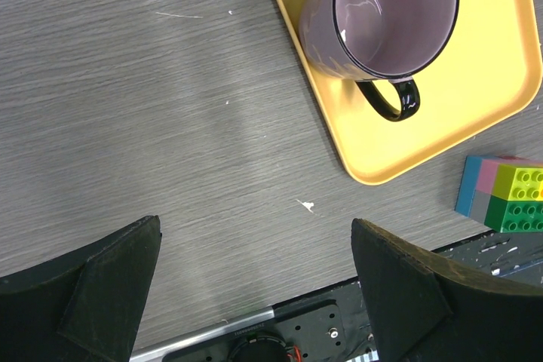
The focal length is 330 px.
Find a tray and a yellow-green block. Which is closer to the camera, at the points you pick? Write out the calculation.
Tray: at (479, 84), depth ≈ 32.3 cm
Yellow-green block: at (519, 177), depth ≈ 29.2 cm
Comparison: 29.2 < 32.3
Closer: yellow-green block
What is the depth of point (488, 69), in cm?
32.0
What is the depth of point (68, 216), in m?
0.289
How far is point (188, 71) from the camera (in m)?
0.275
